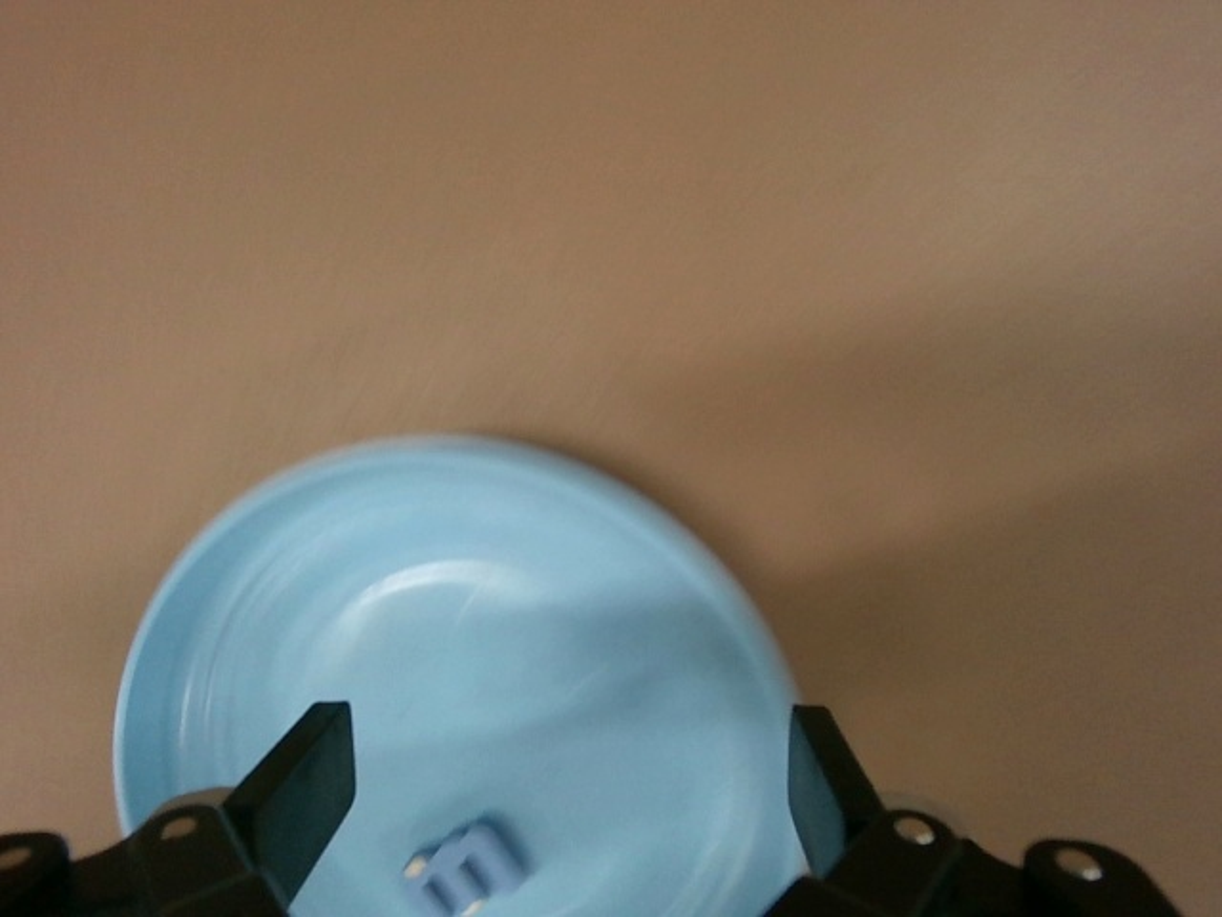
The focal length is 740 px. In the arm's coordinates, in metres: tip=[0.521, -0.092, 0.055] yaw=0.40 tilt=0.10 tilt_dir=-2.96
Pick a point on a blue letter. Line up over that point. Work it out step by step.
Blue letter: pixel (463, 870)
Going straight down, the gripper lands at: (600, 665)
Offset right in the picture: about -0.043 m
Offset up in the picture: about -0.063 m
Picture right, in the arm's axes = (cos(yaw), sin(yaw)) = (cos(0.40), sin(0.40)) = (0.921, 0.389)
Picture up, in the arm's axes = (-sin(yaw), cos(yaw)) = (-0.389, 0.921)
Move = offset right * picture right + offset up * picture up = -0.043 * (0.921, 0.389) + (-0.063) * (-0.389, 0.921) = (-0.015, -0.075) m
New position = tip + move = (0.521, -0.092) + (-0.015, -0.075) = (0.506, -0.167) m
Length of the move = sqrt((-0.015)^2 + (-0.075)^2) = 0.076 m
Already lined up (within 0.02 m)? 0.076 >= 0.02, so no
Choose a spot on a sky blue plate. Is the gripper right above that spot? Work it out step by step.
Sky blue plate: pixel (461, 633)
Going straight down, the gripper lands at: (600, 665)
Offset right in the picture: about -0.042 m
Offset up in the picture: about 0.009 m
Picture right, in the arm's axes = (cos(yaw), sin(yaw)) = (cos(0.40), sin(0.40)) = (0.921, 0.389)
Picture up, in the arm's axes = (-sin(yaw), cos(yaw)) = (-0.389, 0.921)
Move = offset right * picture right + offset up * picture up = -0.042 * (0.921, 0.389) + 0.009 * (-0.389, 0.921) = (-0.042, -0.008) m
New position = tip + move = (0.521, -0.092) + (-0.042, -0.008) = (0.479, -0.100) m
Length of the move = sqrt((-0.042)^2 + (-0.008)^2) = 0.043 m
Lined up (within 0.02 m)? 0.043 >= 0.02, so no
